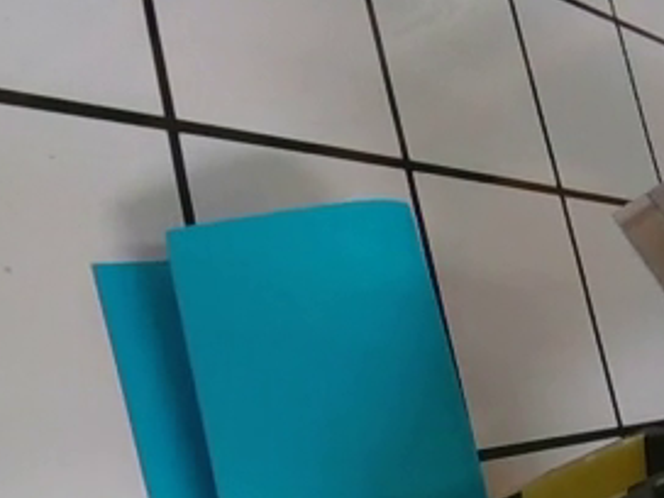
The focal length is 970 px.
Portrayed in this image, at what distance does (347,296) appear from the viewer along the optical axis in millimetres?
245

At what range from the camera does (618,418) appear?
38.4 cm

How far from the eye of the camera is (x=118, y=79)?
0.830 feet

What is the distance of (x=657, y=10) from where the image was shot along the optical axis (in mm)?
557

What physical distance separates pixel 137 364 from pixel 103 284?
21 millimetres

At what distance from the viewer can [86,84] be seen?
9.64 inches

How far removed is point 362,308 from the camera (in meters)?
0.246

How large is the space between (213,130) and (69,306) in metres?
0.076

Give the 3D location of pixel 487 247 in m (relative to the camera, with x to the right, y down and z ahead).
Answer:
(0.055, 0.000, 0.354)

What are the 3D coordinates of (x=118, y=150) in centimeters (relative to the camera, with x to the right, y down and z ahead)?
(-5.4, -2.4, 24.5)

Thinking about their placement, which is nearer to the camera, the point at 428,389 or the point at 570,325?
the point at 428,389

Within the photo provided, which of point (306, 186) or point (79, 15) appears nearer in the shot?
point (79, 15)

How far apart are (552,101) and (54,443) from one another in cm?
29.1

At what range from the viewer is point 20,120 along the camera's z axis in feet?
0.744

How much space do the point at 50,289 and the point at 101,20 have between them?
0.079 meters

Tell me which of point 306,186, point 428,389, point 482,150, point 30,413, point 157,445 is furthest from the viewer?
point 482,150

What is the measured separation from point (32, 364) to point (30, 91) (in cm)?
6.8

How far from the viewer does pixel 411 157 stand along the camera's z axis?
338 mm

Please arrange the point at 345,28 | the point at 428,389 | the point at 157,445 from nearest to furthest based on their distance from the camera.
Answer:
the point at 157,445 < the point at 428,389 < the point at 345,28

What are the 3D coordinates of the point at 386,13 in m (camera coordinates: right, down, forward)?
(0.019, -0.082, 0.356)

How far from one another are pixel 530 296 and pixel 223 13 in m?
0.155

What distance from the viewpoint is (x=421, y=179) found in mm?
337

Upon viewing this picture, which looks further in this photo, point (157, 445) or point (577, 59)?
point (577, 59)
